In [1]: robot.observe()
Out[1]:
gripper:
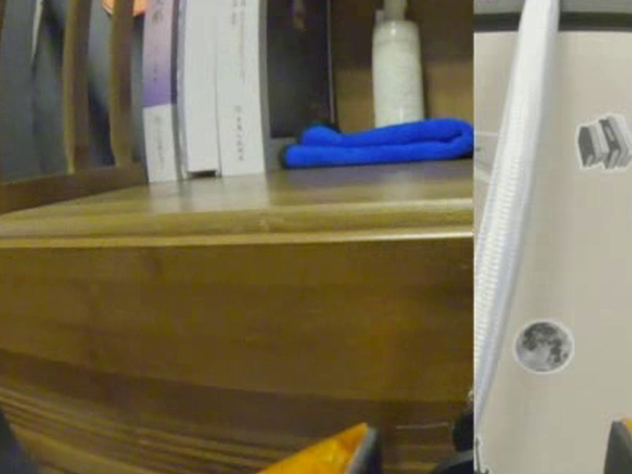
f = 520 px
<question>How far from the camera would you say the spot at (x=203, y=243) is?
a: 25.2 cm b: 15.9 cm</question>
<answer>b</answer>
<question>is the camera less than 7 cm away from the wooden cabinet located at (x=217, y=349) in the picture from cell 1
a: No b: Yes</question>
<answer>a</answer>
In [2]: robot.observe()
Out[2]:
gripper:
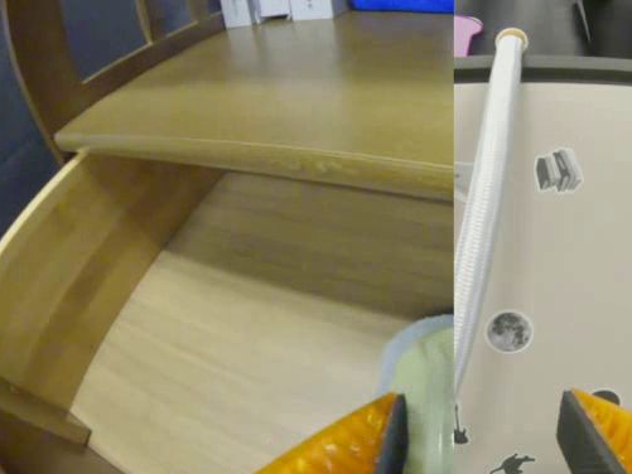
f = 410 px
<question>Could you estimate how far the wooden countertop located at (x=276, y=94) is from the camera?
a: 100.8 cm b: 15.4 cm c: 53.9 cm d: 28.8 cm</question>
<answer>b</answer>
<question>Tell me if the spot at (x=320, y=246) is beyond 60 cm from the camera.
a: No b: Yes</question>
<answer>a</answer>
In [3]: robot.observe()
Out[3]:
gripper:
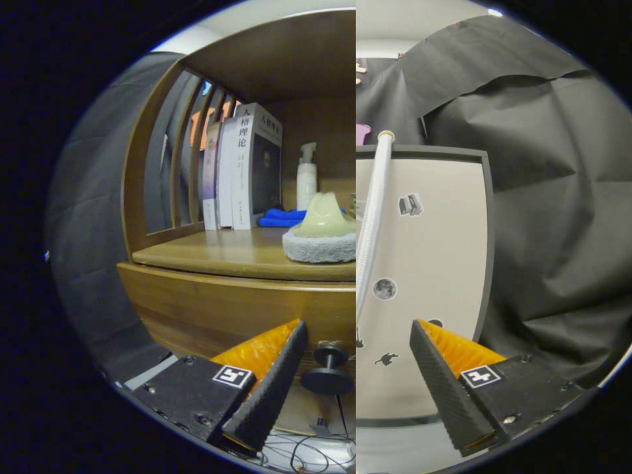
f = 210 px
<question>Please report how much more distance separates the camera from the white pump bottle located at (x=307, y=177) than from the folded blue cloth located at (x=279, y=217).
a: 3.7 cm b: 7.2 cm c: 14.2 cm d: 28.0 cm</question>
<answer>b</answer>
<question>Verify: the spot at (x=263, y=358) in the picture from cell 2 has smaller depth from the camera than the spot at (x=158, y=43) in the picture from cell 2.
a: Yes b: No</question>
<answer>a</answer>
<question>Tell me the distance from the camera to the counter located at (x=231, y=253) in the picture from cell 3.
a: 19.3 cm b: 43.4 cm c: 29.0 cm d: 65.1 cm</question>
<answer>a</answer>
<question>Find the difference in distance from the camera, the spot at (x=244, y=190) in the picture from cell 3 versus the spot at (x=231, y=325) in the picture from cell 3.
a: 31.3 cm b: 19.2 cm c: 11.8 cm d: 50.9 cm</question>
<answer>b</answer>
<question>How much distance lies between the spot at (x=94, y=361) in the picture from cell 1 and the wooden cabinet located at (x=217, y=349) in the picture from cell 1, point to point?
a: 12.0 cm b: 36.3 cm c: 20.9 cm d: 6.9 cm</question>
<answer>d</answer>
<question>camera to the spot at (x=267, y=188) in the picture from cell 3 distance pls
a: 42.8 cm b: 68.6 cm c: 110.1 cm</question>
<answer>a</answer>
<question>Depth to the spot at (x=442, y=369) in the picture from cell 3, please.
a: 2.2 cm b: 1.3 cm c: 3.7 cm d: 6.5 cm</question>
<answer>d</answer>
